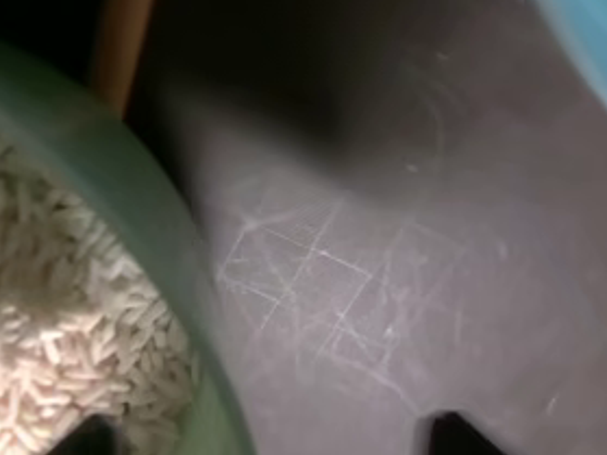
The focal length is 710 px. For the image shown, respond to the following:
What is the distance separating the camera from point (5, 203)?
101mm

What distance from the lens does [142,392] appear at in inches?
4.46

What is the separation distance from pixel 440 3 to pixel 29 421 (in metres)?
0.094

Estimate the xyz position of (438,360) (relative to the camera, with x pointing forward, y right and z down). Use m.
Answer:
(0.142, 0.026, 0.026)

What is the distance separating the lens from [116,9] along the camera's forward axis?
104mm

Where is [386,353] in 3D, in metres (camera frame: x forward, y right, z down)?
(0.140, 0.016, 0.025)

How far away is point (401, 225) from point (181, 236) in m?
0.042

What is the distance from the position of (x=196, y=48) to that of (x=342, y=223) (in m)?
0.040

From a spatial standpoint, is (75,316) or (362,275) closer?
(75,316)

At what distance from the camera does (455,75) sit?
4.59 inches

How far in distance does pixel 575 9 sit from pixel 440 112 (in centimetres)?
5.1

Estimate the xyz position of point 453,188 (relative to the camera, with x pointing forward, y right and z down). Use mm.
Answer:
(126, 26, -7)

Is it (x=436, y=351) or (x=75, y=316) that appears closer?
(x=75, y=316)

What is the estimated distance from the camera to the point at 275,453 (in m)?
0.149

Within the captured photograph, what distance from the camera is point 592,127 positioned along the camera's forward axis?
124mm

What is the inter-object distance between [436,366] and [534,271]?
2.7cm

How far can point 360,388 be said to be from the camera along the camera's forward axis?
5.64 inches

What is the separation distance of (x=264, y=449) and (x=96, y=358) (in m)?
0.051

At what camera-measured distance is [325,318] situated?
13.5 cm

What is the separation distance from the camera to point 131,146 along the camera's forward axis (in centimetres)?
10.4

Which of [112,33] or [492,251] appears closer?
[112,33]
